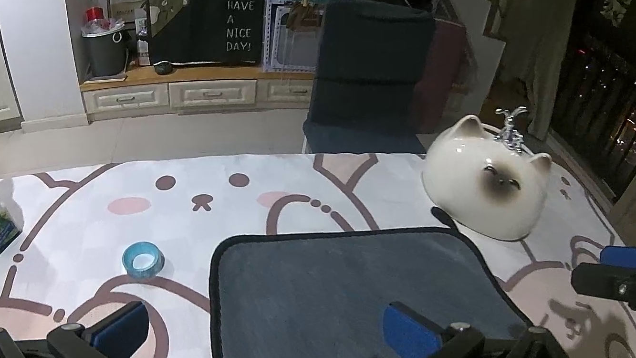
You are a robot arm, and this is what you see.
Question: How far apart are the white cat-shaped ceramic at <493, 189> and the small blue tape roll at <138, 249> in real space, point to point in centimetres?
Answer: Around 39.5 centimetres.

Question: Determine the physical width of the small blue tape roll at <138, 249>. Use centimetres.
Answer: Around 3.8 centimetres.

